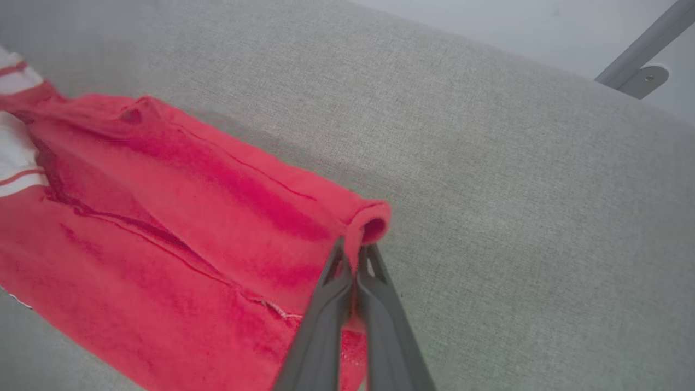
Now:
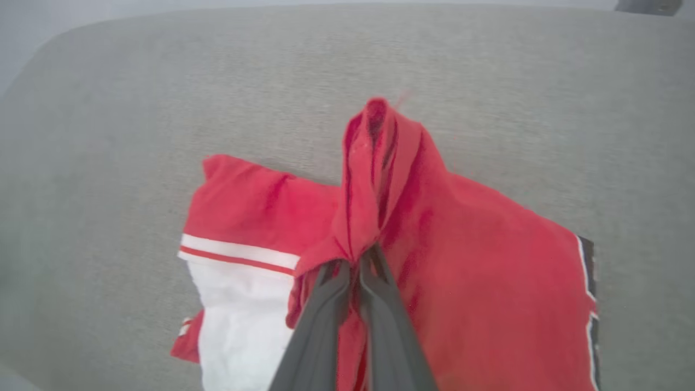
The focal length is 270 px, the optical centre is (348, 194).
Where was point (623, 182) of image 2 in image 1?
[546, 283]
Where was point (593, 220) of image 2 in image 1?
[505, 317]
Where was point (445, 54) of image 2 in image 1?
[414, 98]
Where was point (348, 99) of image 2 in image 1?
[300, 126]
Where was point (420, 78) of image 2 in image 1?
[381, 120]
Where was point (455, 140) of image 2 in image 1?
[397, 201]
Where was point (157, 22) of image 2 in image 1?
out of view
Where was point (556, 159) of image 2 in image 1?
[490, 245]
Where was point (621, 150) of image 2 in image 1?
[555, 248]
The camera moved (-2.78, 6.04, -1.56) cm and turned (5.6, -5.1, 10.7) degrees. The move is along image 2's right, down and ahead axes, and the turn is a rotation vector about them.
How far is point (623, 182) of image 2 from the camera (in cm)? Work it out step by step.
In image 1: (546, 283)
Lens distortion: too large to triangulate
Depth ≈ 18.5 cm
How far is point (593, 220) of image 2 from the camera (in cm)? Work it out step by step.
In image 1: (505, 317)
Lens distortion: small
Corrected for the turn = (505, 317) rotated by (-5.6, 5.1, -10.7) degrees = (573, 322)
Shift in y = 322 - 220 = 102 px
Pixels from centre = 322 - 194 = 128 px
Depth = (focal length * move down - pixels from centre * move ahead) / shift = (270 * 6.04 - 128 * (-1.56)) / 102 = (1630.8 - (-199.68)) / 102 = 1830.48 / 102 = 17.9 cm
